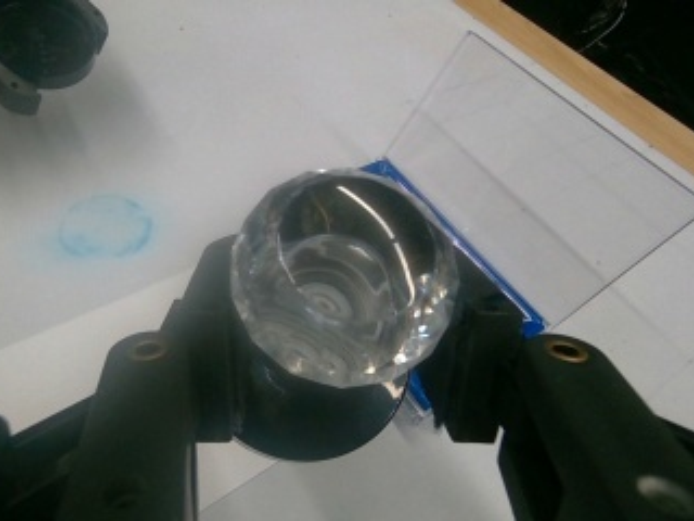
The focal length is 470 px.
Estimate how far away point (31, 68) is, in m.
0.24
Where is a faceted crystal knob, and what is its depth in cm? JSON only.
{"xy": [343, 270], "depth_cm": 9.2}
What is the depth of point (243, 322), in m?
0.09
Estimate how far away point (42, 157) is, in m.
0.28
